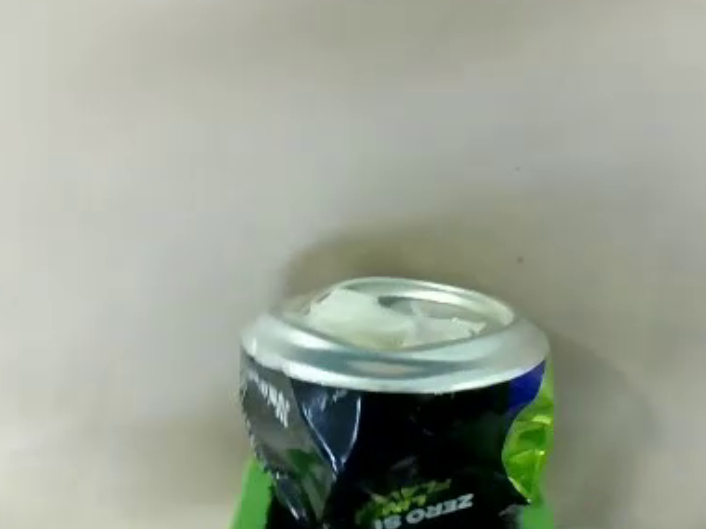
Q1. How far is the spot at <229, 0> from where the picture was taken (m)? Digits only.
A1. 0.139

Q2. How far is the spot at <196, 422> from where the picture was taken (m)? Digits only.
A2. 0.161

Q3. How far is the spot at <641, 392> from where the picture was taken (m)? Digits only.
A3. 0.151

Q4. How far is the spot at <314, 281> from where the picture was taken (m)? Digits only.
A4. 0.151

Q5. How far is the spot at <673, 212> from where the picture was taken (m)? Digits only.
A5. 0.142

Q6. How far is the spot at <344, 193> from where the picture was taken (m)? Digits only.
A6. 0.146

